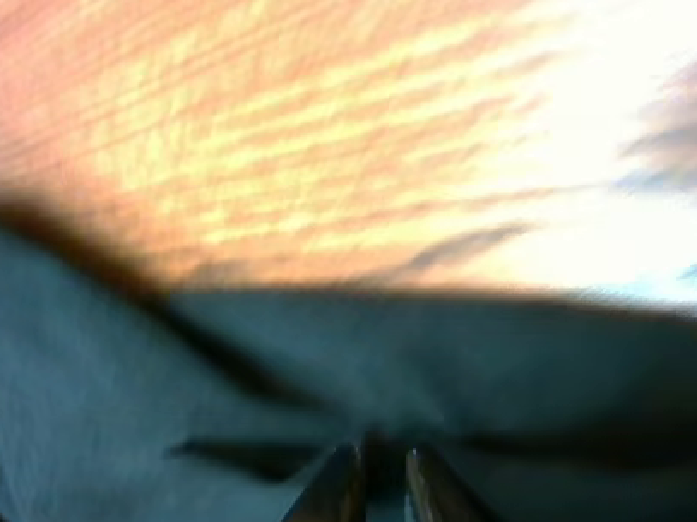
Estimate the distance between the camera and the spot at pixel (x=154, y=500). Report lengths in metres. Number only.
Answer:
0.152
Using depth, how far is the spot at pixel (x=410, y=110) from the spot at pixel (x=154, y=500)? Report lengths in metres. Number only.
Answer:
0.122
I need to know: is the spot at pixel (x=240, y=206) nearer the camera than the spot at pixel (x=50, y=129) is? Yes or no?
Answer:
Yes
